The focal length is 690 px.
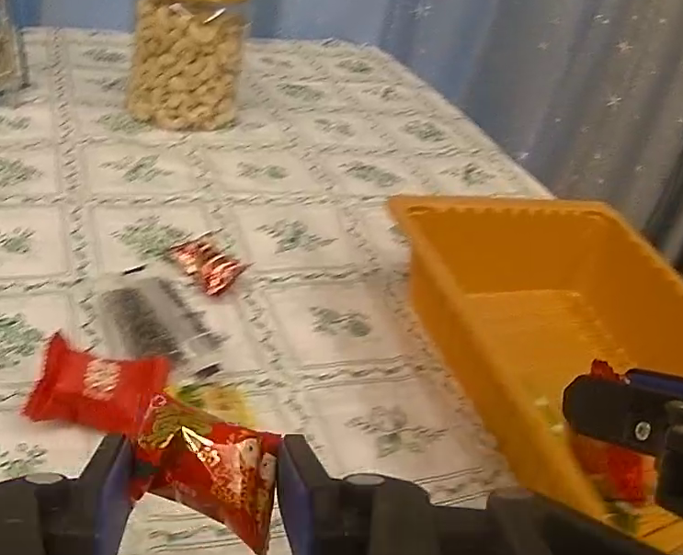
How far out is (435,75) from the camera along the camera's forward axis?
109.2 cm

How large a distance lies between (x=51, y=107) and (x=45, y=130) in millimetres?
46

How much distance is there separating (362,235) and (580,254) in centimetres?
17.3

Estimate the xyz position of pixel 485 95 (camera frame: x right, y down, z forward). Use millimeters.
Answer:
(250, -303, 1116)

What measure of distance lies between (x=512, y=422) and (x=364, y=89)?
505 mm

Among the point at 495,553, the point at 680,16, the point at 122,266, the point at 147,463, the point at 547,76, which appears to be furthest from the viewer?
the point at 680,16

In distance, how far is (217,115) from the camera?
22.84 inches

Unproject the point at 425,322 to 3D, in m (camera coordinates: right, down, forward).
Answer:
(0.053, 0.028, 0.434)

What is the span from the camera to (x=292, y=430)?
0.344m

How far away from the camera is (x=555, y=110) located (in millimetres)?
1239

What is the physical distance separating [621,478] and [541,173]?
43.28 inches

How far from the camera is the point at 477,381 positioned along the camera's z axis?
0.372 metres

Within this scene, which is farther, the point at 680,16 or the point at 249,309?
the point at 680,16

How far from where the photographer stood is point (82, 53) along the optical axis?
0.671 metres

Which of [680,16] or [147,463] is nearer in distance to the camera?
[147,463]

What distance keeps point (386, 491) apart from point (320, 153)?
1.687 feet

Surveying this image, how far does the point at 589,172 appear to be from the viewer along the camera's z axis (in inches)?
54.67

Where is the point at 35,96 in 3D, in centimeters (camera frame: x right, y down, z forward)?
(-27.3, -16.8, 56.5)

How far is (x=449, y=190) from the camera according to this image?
60.0 centimetres

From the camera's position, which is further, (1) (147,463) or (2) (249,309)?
(2) (249,309)

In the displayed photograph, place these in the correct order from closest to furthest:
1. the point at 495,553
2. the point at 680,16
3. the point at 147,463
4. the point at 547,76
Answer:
the point at 495,553 < the point at 147,463 < the point at 547,76 < the point at 680,16

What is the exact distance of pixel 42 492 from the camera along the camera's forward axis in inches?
3.67

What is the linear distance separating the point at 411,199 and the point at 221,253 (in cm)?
12.9
